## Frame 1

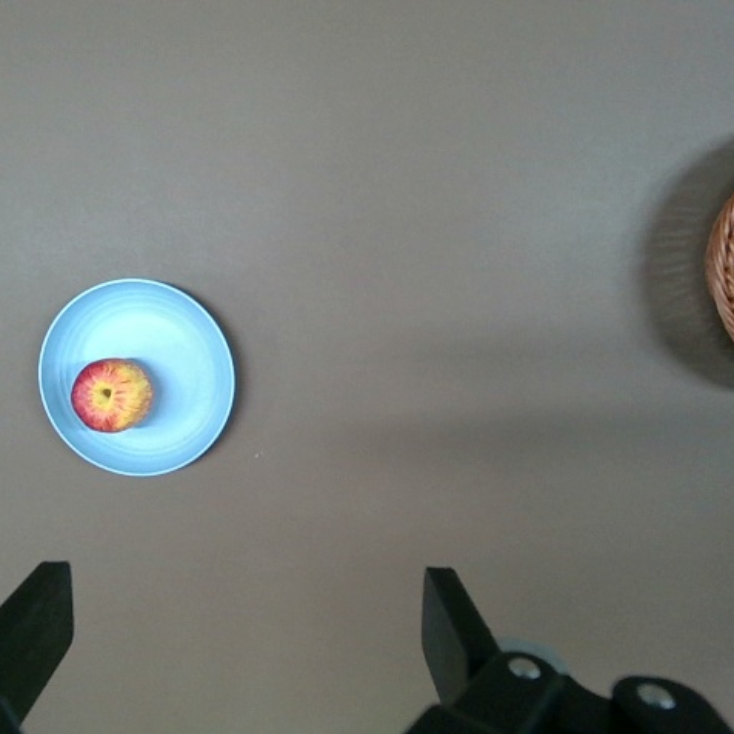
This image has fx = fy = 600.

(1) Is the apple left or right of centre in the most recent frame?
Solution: left
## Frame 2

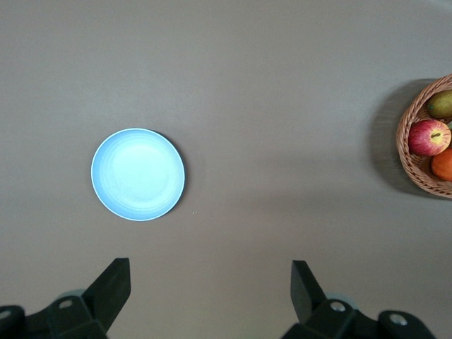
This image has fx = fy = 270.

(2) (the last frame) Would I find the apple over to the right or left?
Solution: right
